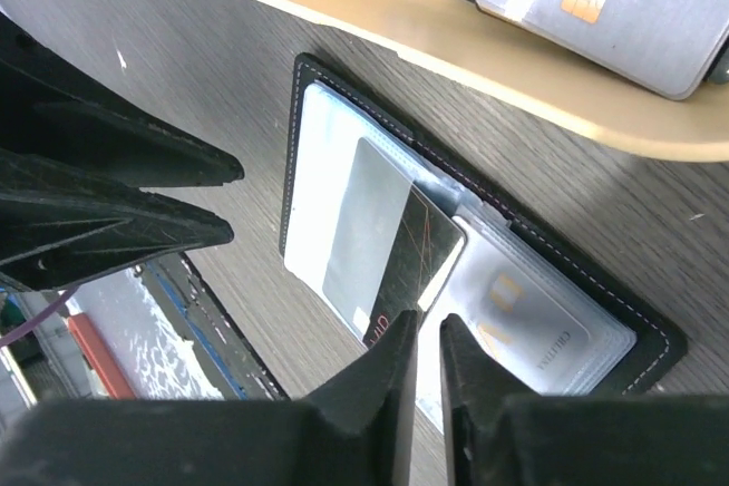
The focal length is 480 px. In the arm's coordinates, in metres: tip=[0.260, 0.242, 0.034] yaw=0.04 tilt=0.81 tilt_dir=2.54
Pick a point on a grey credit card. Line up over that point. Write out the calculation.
Grey credit card: pixel (652, 35)
Going straight down, the gripper lands at: (455, 304)
Gap right in the picture ≈ 0.052 m
Gap up in the picture ≈ 0.080 m
Picture right, in the arm's axes = (cos(yaw), sin(yaw)) = (cos(0.04), sin(0.04)) = (0.999, 0.040)
Picture up, in the arm's axes = (-sin(yaw), cos(yaw)) = (-0.040, 0.999)
Move = gap right × picture right + gap up × picture up = 0.052 × (0.999, 0.040) + 0.080 × (-0.040, 0.999) = (0.049, 0.082) m
New position = tip + move = (0.260, 0.242) + (0.049, 0.082) = (0.309, 0.324) m
Length of the move = √(0.049² + 0.082²) = 0.096 m
Lined up before moving (within 0.02 m)? 0.096 ≥ 0.02, so no
